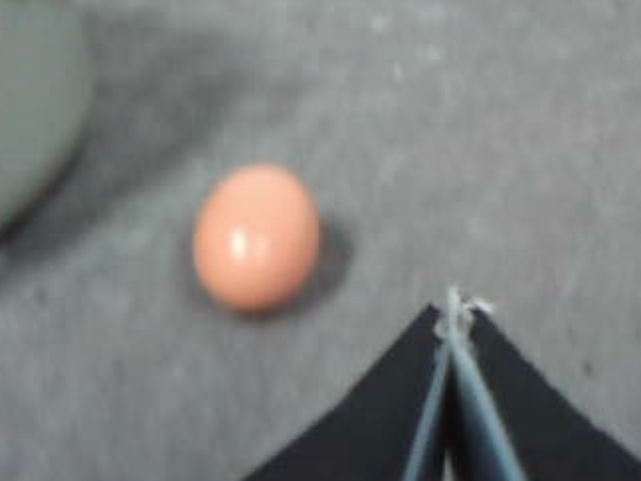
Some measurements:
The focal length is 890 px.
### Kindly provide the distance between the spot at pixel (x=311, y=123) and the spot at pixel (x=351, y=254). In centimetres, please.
About 10 cm apart.

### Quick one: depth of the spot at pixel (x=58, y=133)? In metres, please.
Depth: 0.36 m.

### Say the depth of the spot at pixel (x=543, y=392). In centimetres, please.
Somewhere near 10 cm.

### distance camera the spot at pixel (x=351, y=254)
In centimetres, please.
35 cm from the camera.

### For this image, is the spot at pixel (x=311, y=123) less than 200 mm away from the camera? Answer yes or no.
no

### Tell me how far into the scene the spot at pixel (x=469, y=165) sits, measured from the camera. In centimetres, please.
Depth: 39 cm.

